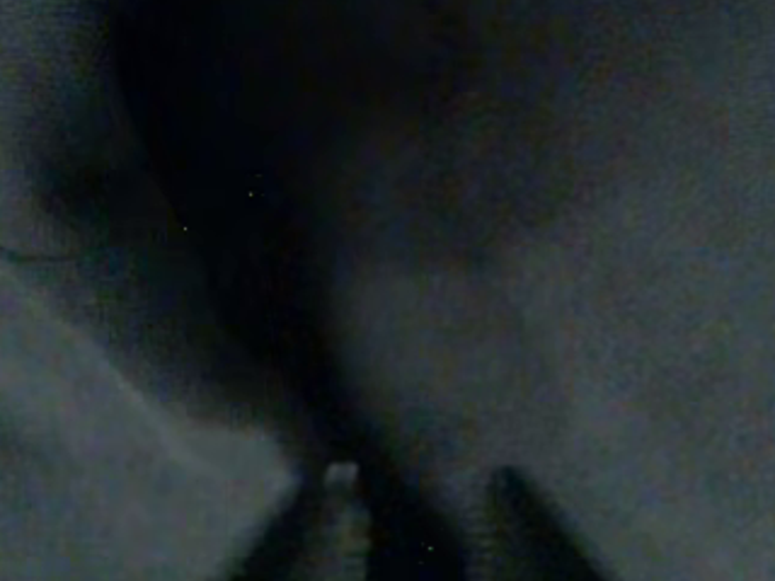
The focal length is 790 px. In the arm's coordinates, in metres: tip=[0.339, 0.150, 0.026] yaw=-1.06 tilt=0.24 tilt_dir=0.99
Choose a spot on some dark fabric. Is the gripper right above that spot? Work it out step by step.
Dark fabric: at (674, 73)
Where the gripper would land: (431, 407)
Offset right in the picture: about 0.032 m
Offset up in the picture: about 0.051 m
Picture right, in the arm's axes = (cos(yaw), sin(yaw)) = (cos(-1.06), sin(-1.06)) = (0.489, -0.872)
Picture up, in the arm's axes = (-sin(yaw), cos(yaw)) = (0.872, 0.489)
Move = offset right * picture right + offset up * picture up = 0.032 * (0.489, -0.872) + 0.051 * (0.872, 0.489) = (0.060, -0.003) m
Goal = tip + move = (0.339, 0.150) + (0.060, -0.003) = (0.399, 0.147) m
Length of the move = sqrt(0.060^2 + (-0.003)^2) = 0.060 m
Lined up (within 0.02 m)? 0.060 >= 0.02, so no
